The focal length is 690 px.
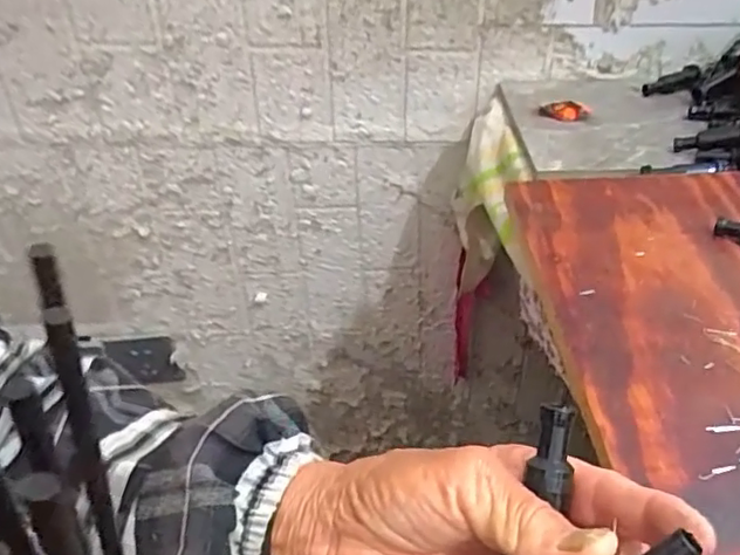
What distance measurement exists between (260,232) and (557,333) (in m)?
0.530

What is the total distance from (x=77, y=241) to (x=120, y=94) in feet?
0.674

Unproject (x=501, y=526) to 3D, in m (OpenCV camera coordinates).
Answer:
(0.044, 0.082, 0.215)

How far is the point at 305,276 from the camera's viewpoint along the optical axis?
3.062 ft

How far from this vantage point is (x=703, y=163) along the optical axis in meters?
0.598

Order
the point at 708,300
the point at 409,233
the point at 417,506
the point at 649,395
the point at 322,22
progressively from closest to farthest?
the point at 417,506 → the point at 649,395 → the point at 708,300 → the point at 322,22 → the point at 409,233

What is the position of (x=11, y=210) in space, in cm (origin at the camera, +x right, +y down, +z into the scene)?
(-39.7, -7.0, 85.2)

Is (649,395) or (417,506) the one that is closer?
(417,506)

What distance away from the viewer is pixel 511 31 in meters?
0.747

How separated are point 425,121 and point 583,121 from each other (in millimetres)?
191

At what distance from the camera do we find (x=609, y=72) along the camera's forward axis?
2.530ft

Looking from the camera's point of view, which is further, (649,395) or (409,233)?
(409,233)

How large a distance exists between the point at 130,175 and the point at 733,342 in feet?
2.185

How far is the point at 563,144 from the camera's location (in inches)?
25.74

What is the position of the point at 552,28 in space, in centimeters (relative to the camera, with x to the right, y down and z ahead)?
(20.0, -26.5, 74.6)

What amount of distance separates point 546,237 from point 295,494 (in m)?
0.314

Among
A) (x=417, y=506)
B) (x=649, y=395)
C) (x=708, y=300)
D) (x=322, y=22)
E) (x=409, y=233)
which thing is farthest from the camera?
(x=409, y=233)

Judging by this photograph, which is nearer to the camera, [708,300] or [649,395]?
[649,395]

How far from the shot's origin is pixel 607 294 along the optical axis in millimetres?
453

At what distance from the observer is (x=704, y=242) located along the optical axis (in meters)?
0.497

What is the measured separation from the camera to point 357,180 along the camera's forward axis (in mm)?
844

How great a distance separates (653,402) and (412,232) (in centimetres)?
54.8

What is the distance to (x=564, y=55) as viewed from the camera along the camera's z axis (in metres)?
0.762
